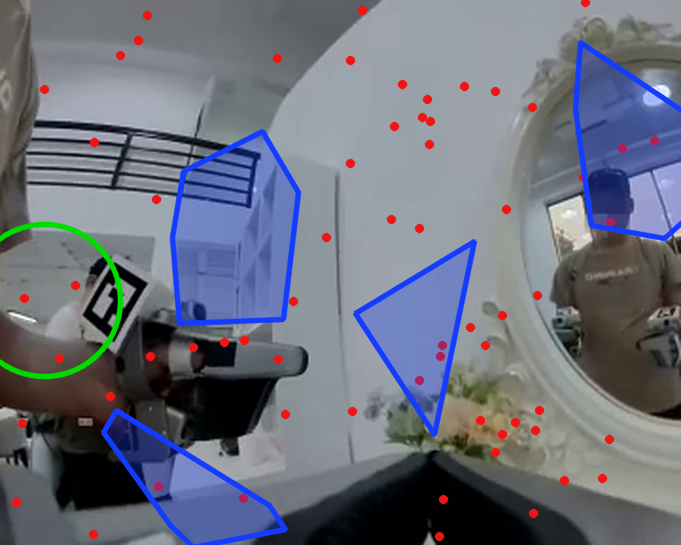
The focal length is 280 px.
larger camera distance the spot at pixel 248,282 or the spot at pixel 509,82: the spot at pixel 248,282
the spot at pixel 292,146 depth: 87.6 inches
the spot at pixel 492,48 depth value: 22.6 inches
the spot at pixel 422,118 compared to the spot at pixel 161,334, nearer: the spot at pixel 161,334
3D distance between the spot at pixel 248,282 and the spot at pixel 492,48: 60.6 inches
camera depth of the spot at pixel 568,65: 14.2 inches
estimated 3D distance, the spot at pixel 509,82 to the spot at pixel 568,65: 6.6 inches
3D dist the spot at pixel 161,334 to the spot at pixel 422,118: 33.3 inches
